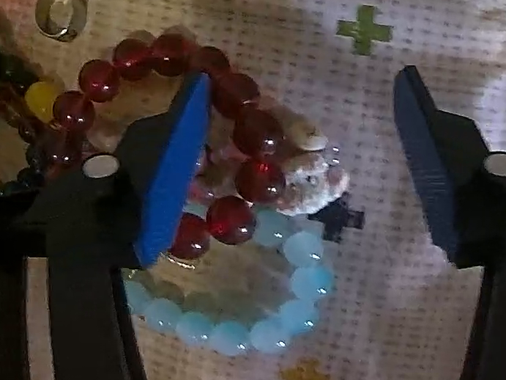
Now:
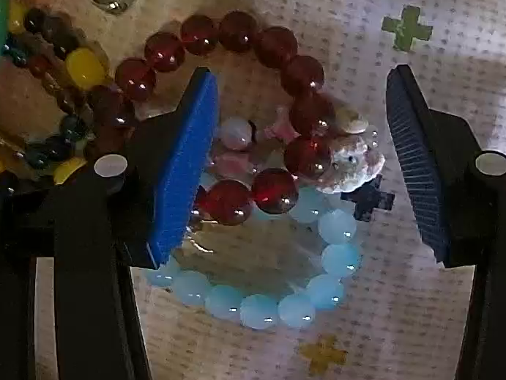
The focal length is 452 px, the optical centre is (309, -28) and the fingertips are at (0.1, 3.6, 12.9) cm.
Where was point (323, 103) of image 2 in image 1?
[269, 122]
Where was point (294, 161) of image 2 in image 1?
[247, 185]
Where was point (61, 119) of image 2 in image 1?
[25, 149]
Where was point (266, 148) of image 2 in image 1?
[221, 171]
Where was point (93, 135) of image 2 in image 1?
[55, 165]
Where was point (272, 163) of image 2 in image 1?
[225, 190]
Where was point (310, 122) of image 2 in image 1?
[258, 143]
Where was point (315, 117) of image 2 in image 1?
[262, 137]
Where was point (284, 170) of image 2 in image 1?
[237, 196]
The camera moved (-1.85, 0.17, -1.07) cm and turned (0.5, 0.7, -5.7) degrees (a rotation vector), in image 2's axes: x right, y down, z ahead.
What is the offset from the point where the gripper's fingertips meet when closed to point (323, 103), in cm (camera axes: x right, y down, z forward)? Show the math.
Match in image 1: (269, 122)
Lens distortion: small
With the camera's turn undone = (269, 122) rotated by (-0.5, -0.7, 5.7) degrees = (248, 122)
Shift in x = 248 - 323 = -75 px
Pixels from centre = 248 - 309 = -61 px
Depth = (focal length * move right - pixels from centre * move ahead) / shift = (452 * (-1.85) - (-61) * (-1.07)) / (-75) = (-836.2 - 65.27) / (-75) = -901.47 / (-75) = 12.0 cm
Right of the camera = (x - centre x) * depth / focal length = (323 - 309) * 12.0 / 452 = 0.4 cm
Down from the camera = (y - centre y) * depth / focal length = (103 - (-28)) * 12.0 / 452 = 3.5 cm
From the fingertips = (right, down, depth) - fingertips = (0.4, 3.5, 12.0) - (0.1, 3.6, 12.9) = (0.3, -0.1, -0.9) cm
Is that point where the fingertips would close? yes
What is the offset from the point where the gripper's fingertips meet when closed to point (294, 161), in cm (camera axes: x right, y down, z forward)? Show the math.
Match in image 1: (247, 185)
Lens distortion: too large to triangulate
Depth ~ 11.6 cm
Right of the camera ~ -0.4 cm
Down from the camera ~ 5.2 cm
From the fingertips = (right, down, depth) - fingertips = (-0.4, 5.2, 11.6) - (0.1, 3.6, 12.9) = (-0.5, 1.6, -1.3) cm
Is that point where the fingertips would close? maybe
